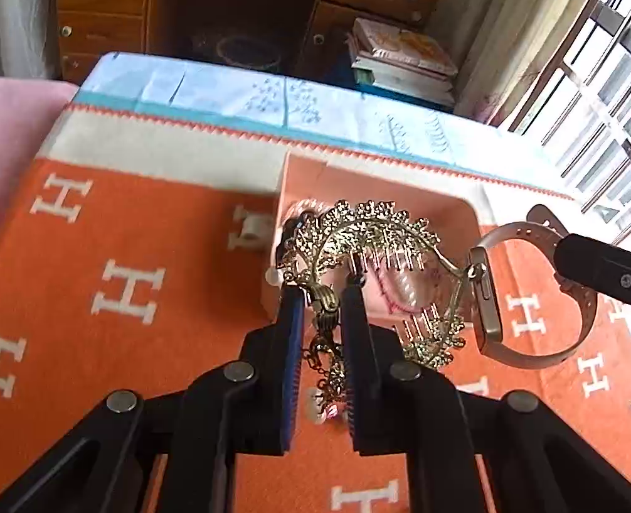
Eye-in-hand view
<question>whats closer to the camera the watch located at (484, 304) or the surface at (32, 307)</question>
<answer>That's the watch located at (484, 304).</answer>
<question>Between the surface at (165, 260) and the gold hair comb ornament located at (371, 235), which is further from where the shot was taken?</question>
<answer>The surface at (165, 260) is the more distant one.</answer>
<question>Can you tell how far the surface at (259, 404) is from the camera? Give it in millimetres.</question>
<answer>Somewhere near 77 millimetres.</answer>
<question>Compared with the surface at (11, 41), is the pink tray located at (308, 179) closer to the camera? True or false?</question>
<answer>true</answer>
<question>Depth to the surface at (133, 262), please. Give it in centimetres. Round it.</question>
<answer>The camera is 27 centimetres from the surface at (133, 262).</answer>
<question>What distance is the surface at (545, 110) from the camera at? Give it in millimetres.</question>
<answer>The camera is 888 millimetres from the surface at (545, 110).</answer>
